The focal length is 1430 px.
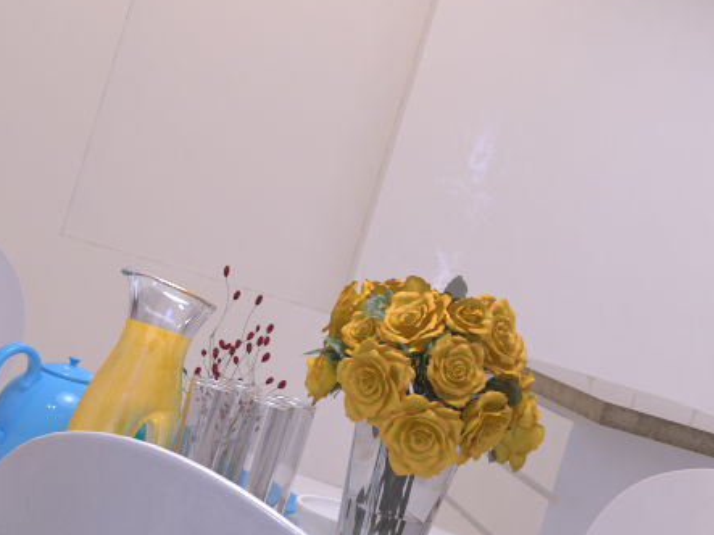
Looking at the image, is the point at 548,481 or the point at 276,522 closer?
the point at 276,522

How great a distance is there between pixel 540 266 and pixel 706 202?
2.69 ft

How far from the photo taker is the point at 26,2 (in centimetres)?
580

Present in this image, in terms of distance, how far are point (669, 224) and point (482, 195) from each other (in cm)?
87

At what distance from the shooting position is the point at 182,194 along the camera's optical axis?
6095 mm

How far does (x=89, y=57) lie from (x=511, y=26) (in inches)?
71.0

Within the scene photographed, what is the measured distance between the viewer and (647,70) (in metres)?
6.30

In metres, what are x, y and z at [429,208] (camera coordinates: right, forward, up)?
(0.31, 6.16, 0.25)

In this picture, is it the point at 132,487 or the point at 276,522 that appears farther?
the point at 132,487

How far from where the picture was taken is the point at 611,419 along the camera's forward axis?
107 inches

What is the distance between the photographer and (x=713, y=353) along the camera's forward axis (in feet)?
21.1

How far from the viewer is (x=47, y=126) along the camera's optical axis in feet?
19.2

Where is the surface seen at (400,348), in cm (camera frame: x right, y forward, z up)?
(4, 133, -8)

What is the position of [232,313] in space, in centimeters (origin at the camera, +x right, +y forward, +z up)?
(-52, 603, -19)

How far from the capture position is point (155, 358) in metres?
1.35

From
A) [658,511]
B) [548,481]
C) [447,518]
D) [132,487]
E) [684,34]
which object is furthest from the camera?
[684,34]

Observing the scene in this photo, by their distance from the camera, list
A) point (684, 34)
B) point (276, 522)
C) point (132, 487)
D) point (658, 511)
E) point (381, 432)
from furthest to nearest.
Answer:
point (684, 34) > point (658, 511) > point (381, 432) > point (132, 487) > point (276, 522)

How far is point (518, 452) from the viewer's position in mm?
1414

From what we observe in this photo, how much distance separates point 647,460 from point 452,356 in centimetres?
169

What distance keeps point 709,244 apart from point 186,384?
7.90 feet

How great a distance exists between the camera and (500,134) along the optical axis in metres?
6.19

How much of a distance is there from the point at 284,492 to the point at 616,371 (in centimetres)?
512
